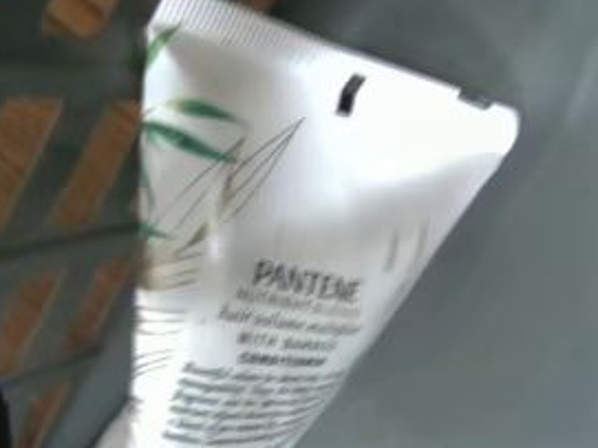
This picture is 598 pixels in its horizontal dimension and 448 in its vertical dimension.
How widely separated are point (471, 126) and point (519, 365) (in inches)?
2.21

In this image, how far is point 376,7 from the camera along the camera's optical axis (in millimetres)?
146

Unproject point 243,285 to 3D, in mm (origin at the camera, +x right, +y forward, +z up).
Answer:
(-9, 123, -10)

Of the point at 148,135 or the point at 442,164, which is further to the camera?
the point at 442,164

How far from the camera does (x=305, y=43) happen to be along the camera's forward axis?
12.1 centimetres

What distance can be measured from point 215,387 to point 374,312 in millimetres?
34

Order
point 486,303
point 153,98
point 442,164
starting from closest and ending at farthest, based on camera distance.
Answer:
point 153,98, point 442,164, point 486,303

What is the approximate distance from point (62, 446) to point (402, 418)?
0.273 ft

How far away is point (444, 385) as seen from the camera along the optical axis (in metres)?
0.166

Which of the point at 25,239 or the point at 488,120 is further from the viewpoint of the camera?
the point at 488,120

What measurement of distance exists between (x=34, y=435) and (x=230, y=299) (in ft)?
0.257

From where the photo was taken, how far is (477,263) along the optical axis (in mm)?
158

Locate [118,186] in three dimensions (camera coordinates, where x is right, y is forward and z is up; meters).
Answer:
(-0.033, 0.132, 0.007)

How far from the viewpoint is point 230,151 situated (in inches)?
4.68

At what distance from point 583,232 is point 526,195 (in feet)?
0.047

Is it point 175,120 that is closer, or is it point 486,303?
point 175,120

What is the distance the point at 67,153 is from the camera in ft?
0.376

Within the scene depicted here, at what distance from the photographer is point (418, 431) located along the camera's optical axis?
17.0 cm

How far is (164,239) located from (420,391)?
0.258 feet

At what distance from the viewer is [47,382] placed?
160 millimetres

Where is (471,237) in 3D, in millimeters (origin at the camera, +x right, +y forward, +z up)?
(38, 157, -3)

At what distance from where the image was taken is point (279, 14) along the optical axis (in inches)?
5.54

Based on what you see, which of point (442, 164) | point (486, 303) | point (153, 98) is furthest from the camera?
point (486, 303)
